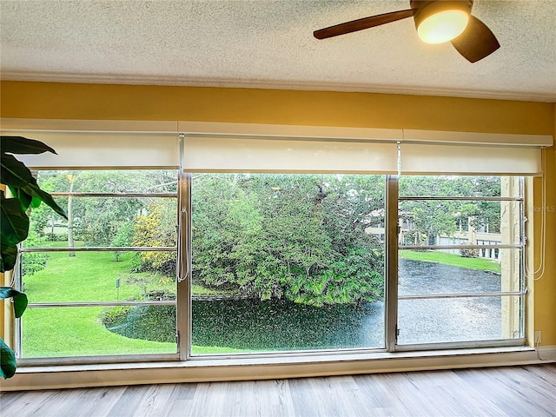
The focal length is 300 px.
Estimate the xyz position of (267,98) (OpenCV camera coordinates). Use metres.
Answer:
(-0.09, -0.94, 2.52)

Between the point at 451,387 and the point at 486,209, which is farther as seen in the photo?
the point at 486,209

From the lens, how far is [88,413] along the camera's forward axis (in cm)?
208

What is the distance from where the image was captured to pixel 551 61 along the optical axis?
2111 mm

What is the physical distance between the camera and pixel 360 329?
2.74m

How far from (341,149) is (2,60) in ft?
8.63

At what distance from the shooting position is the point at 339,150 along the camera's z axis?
254 centimetres

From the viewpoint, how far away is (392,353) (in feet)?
8.84

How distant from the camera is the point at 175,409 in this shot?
211cm

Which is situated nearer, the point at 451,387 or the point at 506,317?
the point at 451,387

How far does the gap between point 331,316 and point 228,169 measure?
5.33 ft

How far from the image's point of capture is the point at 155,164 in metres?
2.42

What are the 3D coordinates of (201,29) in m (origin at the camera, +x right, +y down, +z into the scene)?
(-0.46, -1.08, 1.79)

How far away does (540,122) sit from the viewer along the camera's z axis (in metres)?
2.78

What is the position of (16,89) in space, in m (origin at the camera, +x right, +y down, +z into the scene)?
(-2.09, -0.96, 2.37)

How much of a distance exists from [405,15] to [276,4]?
670 millimetres

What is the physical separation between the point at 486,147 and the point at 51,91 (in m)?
3.77

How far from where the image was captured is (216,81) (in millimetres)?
2434

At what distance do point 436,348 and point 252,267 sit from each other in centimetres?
187

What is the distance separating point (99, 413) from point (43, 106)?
237 cm

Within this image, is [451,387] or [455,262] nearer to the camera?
[451,387]
